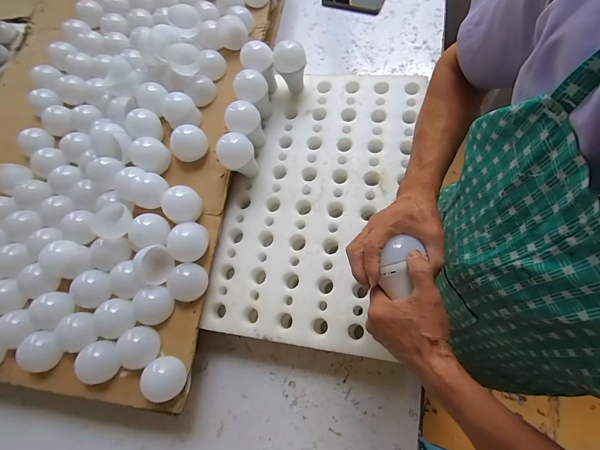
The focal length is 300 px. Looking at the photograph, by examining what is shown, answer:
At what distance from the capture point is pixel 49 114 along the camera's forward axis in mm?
699

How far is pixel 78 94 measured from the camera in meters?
0.72

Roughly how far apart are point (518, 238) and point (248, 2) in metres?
0.81

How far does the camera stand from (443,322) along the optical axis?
0.28m

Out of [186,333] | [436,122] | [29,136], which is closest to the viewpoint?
[436,122]

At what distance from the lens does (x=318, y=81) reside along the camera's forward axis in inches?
26.19

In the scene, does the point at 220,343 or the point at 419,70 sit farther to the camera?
the point at 419,70

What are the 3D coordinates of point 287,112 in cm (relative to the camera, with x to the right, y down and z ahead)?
(-2.5, -24.0, 65.7)

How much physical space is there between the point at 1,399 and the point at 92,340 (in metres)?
0.31

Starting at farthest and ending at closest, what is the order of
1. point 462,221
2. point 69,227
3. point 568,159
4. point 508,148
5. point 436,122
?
point 69,227 > point 436,122 > point 462,221 > point 508,148 > point 568,159

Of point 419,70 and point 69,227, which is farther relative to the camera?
point 419,70

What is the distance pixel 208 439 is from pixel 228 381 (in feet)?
0.34

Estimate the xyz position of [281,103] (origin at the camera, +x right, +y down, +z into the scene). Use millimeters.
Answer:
(-38, -266, 671)

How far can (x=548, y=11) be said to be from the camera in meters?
0.22

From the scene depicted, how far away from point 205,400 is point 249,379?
93mm

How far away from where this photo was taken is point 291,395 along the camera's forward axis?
21.70 inches

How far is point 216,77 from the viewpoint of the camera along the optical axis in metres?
0.69

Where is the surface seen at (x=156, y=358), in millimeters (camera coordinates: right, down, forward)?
(-231, 217, 503)

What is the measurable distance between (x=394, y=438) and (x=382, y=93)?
0.65m

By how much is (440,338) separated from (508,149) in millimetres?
182

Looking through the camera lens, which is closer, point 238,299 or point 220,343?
point 238,299

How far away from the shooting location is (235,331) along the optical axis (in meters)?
0.53

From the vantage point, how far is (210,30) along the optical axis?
0.70 metres
